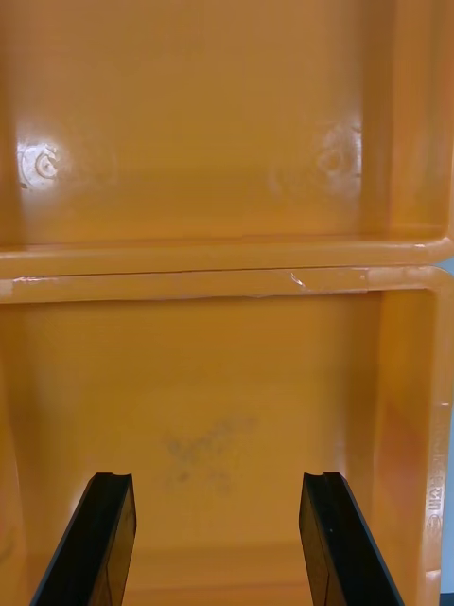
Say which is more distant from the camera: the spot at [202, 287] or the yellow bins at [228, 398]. yellow bins at [228, 398]
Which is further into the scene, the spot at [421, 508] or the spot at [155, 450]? spot at [155, 450]
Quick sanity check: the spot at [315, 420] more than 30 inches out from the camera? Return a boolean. false
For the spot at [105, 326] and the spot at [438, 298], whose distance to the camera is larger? spot at [105, 326]
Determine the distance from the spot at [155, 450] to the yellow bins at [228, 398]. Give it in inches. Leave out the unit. 3.0
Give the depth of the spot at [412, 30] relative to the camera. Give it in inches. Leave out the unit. 10.0
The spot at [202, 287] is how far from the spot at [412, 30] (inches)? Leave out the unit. 9.1
